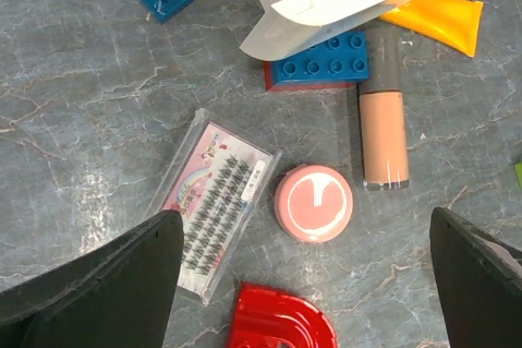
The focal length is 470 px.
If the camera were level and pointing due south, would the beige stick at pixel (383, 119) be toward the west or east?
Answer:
west
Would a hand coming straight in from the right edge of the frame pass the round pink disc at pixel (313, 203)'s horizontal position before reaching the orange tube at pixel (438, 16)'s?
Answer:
no
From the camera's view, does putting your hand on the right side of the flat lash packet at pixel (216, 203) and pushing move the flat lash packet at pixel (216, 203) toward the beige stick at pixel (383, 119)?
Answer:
no
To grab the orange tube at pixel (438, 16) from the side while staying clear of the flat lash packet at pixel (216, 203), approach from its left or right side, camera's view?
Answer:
right
